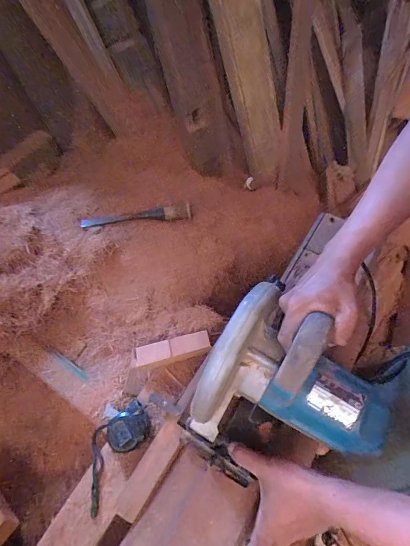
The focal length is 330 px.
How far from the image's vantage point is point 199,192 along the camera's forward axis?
118.4cm

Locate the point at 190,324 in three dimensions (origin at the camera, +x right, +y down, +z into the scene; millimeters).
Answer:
(-26, 93, 603)

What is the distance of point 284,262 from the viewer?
0.903m

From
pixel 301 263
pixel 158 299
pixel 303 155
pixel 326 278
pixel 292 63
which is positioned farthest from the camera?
pixel 303 155

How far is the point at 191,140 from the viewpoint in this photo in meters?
1.051

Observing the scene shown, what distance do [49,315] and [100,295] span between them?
0.337ft

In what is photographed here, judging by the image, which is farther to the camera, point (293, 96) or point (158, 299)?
point (293, 96)

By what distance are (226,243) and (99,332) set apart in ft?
1.129

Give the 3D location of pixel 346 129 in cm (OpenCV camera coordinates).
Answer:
(62.3, -63.5, 147.2)

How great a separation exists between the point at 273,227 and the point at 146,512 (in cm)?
69.3

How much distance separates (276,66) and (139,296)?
878mm

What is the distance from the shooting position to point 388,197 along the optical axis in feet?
1.332

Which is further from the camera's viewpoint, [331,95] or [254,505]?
[331,95]

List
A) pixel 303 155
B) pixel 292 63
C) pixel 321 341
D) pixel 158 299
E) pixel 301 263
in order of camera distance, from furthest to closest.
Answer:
pixel 303 155
pixel 292 63
pixel 158 299
pixel 301 263
pixel 321 341

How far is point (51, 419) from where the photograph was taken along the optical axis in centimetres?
68.0

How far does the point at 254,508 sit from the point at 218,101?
0.971 metres

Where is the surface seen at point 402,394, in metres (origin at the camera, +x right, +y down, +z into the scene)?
(0.297, 0.183, 0.501)

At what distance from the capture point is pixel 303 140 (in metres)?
1.323

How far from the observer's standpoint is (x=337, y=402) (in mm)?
390

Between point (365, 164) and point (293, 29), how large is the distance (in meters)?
0.590

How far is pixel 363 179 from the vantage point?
1.409 m

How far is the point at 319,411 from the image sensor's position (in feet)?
1.294

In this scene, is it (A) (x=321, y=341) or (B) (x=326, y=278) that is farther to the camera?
(B) (x=326, y=278)
